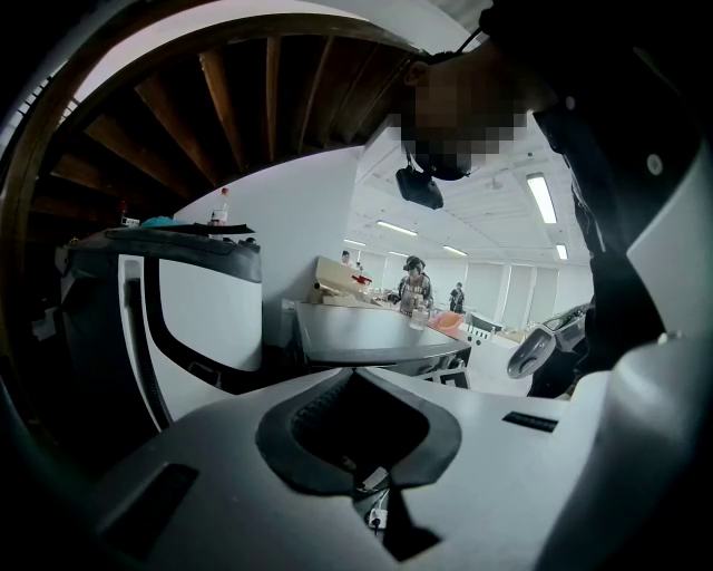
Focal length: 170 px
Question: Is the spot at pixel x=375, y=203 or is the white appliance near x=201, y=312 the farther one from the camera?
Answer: The spot at pixel x=375, y=203.

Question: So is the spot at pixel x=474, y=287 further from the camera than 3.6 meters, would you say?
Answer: Yes.

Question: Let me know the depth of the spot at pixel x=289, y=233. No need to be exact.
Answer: 1.5 meters.

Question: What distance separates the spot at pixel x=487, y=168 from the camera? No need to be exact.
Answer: 1.5 meters.

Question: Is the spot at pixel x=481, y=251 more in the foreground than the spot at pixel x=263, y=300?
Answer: No.

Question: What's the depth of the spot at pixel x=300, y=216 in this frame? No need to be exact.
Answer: 1.6 meters.

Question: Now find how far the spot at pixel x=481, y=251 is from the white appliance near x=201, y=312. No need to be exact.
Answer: 6.0 meters.

